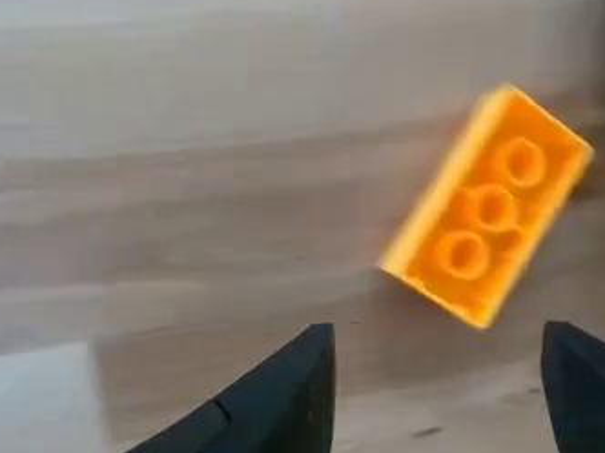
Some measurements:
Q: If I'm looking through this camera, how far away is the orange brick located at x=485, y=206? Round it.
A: Along the camera's viewing axis, the orange brick located at x=485, y=206 is 17 centimeters out.
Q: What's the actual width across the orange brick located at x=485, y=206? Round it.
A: Side to side, the width of the orange brick located at x=485, y=206 is about 4 centimeters.
